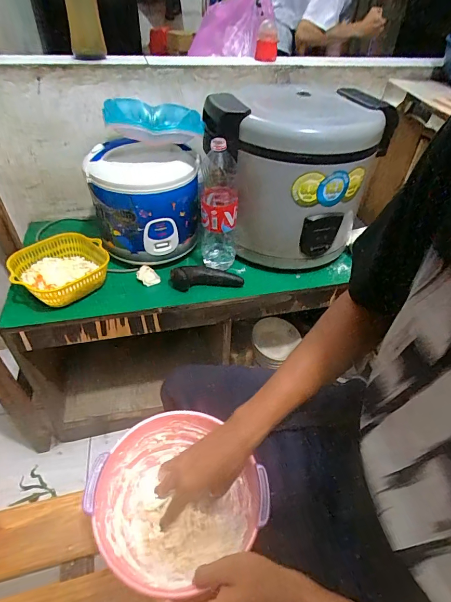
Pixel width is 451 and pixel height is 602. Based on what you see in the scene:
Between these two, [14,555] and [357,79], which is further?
[357,79]

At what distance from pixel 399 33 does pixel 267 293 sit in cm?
127.9

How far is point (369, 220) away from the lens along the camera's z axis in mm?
1119

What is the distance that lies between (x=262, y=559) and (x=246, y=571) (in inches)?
0.88

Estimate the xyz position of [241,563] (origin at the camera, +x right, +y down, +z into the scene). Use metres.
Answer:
(0.017, 0.283, 0.382)

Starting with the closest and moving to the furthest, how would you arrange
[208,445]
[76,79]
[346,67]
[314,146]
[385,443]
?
[385,443]
[208,445]
[314,146]
[76,79]
[346,67]

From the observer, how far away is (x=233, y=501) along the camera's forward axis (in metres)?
0.500

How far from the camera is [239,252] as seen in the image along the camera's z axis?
2.971 ft

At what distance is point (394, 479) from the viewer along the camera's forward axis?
35.4 centimetres

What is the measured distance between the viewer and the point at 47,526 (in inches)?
19.07

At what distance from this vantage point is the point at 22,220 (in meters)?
0.986

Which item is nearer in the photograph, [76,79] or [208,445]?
[208,445]

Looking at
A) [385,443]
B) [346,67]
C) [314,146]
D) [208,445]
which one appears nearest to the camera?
[385,443]

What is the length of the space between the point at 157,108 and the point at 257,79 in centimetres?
29.0

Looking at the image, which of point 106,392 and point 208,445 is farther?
point 106,392

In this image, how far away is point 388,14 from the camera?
1350 millimetres

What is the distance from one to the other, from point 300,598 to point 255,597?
46 millimetres

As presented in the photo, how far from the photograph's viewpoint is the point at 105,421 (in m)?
1.064

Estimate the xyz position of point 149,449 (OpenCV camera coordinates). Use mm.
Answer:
(-113, 223, 529)

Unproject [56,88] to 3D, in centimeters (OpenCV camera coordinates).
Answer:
(-39.1, -49.2, 82.2)

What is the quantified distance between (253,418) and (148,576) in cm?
22.1

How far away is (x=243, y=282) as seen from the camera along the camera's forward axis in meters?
0.859

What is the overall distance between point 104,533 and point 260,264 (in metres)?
0.655
